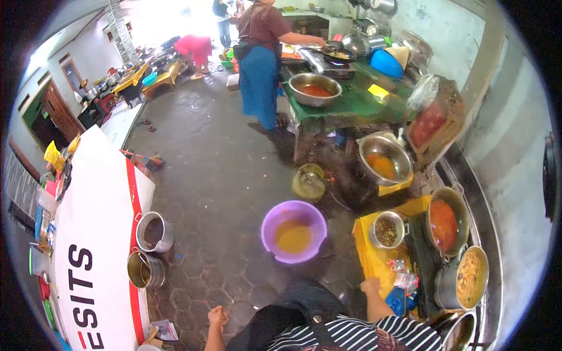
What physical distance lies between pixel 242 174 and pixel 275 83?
0.844 m

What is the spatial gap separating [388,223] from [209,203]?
137.1 centimetres

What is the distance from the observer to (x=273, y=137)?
178.5 cm

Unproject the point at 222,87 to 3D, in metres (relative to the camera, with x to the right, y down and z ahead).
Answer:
(-0.899, -1.407, 2.418)

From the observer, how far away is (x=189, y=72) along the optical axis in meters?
2.488

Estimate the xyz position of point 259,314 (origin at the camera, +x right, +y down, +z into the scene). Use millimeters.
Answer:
(-34, 211, 220)

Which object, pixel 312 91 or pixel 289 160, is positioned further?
pixel 289 160

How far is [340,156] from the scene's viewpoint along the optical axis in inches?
65.38

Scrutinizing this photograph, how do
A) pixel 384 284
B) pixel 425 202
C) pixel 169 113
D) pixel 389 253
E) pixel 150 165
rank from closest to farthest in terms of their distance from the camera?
pixel 384 284 < pixel 389 253 < pixel 425 202 < pixel 150 165 < pixel 169 113

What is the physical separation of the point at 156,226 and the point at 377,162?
170.8 cm

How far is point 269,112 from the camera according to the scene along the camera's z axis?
5.170ft

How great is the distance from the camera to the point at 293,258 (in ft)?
3.557

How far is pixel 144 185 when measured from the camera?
133.5 centimetres

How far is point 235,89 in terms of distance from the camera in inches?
82.42

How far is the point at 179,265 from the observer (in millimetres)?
1094

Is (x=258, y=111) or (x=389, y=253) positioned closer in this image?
(x=389, y=253)

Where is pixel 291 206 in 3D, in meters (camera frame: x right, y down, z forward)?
(0.071, 0.190, 1.225)

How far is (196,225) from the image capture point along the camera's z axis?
133.8cm

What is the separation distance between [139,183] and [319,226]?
5.087ft

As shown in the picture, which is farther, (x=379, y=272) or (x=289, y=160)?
(x=289, y=160)

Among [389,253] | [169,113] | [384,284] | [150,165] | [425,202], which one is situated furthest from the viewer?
[169,113]

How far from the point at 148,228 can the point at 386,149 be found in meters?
1.858

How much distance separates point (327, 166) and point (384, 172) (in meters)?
0.594
